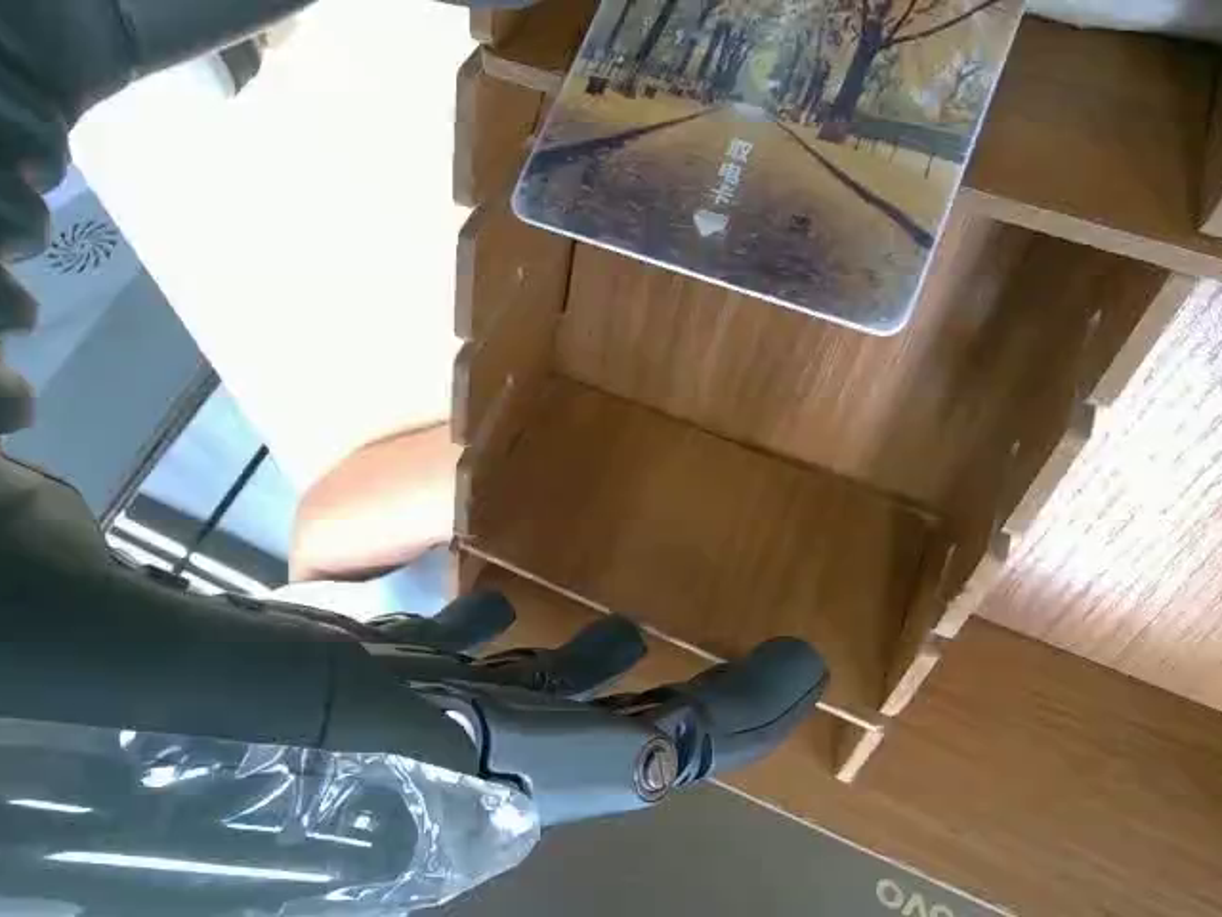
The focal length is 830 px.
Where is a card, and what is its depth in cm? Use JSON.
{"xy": [772, 132], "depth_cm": 12.3}
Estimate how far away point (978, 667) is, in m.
0.21
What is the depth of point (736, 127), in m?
0.12
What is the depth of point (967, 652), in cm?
20.9
